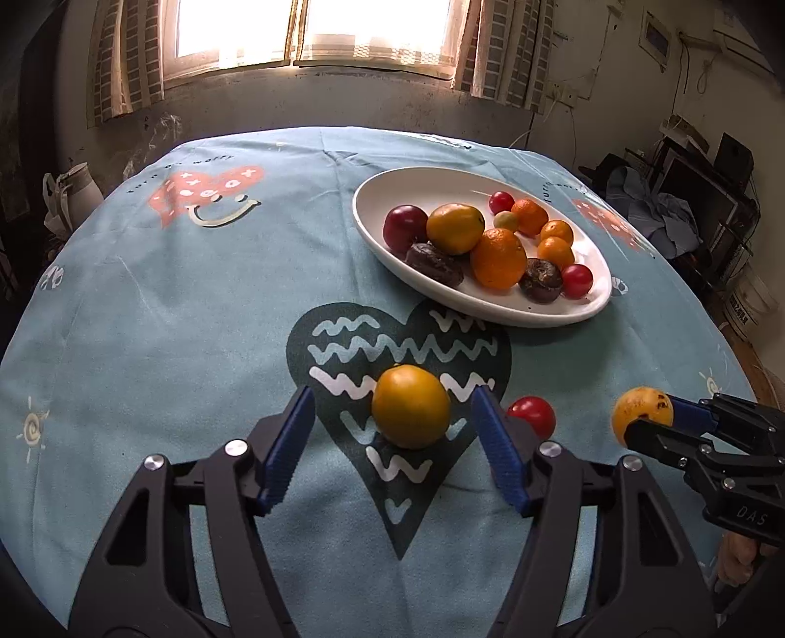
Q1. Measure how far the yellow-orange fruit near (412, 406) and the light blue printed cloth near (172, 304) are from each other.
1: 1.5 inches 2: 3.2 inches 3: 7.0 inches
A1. 3: 7.0 inches

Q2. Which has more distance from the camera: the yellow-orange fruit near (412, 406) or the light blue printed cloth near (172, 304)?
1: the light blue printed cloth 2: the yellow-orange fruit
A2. 1: the light blue printed cloth

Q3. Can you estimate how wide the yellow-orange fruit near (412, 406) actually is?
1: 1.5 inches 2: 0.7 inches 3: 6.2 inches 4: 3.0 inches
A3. 1: 1.5 inches

